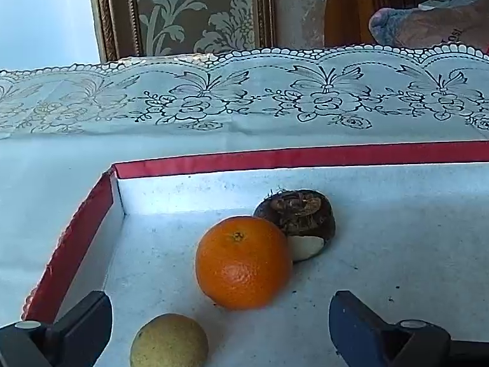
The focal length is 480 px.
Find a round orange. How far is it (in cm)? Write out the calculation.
Pixel: (242, 260)
Opposite edges: (195, 263), (292, 263)
Size in pixels = 292 - 195 = 97 px
Physical size ≈ 4.2 cm
Depth = focal length · physical size / size in pixels = 480 · 4.2 / 97 = 20.8 cm
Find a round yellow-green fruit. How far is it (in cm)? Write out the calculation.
Pixel: (171, 346)
Opposite edges: (130, 351), (208, 351)
Size in pixels = 208 - 130 = 78 px
Physical size ≈ 3.0 cm
Depth = focal length · physical size / size in pixels = 480 · 3.0 / 78 = 18.5 cm
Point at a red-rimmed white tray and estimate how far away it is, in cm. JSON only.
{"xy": [425, 217], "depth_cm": 25.5}
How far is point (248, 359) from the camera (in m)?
0.19
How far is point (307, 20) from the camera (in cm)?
113.5
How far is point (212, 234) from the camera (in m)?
0.21
